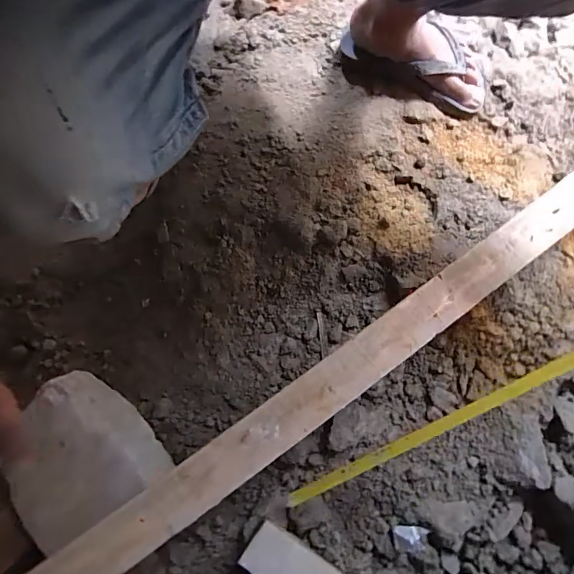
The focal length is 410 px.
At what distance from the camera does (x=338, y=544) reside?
0.538m

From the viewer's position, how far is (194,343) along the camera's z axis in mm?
580

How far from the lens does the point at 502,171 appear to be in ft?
1.954

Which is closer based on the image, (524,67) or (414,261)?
(414,261)

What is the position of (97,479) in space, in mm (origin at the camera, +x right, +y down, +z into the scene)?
(-220, 225, 491)

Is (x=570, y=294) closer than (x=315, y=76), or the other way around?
(x=570, y=294)

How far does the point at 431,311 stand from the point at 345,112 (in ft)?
1.146

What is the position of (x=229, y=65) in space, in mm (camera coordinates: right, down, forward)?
(-93, -368, 698)

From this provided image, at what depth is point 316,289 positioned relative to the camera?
59.0 centimetres

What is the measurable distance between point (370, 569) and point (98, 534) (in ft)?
1.115

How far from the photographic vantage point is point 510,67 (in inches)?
25.53

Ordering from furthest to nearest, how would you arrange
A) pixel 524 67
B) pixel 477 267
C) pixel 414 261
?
pixel 524 67
pixel 414 261
pixel 477 267

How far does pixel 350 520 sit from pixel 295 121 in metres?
0.587

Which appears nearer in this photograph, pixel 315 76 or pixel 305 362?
pixel 305 362

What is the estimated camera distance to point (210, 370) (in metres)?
0.572

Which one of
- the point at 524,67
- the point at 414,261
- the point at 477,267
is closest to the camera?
the point at 477,267

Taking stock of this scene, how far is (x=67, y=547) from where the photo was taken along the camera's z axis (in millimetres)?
440

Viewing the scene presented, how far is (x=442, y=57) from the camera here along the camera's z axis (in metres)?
0.585

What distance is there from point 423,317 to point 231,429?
26.2cm

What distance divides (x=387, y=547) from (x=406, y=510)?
5.5 centimetres

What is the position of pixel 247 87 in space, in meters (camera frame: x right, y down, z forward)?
(-0.062, -0.324, 0.680)

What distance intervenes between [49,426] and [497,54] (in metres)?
0.840

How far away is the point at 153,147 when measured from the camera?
0.305 metres
